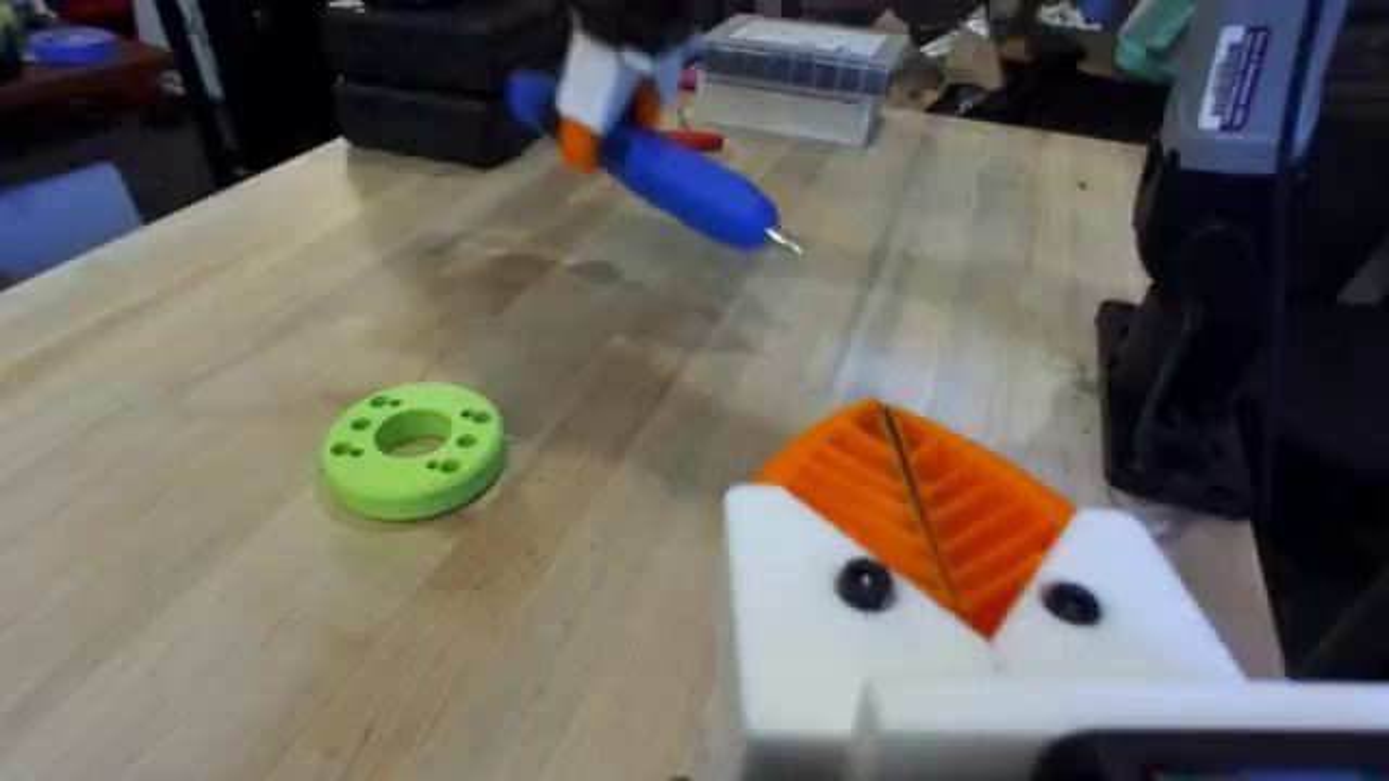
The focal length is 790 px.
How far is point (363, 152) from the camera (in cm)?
75.0
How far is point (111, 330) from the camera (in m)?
0.501
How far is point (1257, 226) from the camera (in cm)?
36.8
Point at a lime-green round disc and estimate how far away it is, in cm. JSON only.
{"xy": [417, 441], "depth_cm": 42.2}
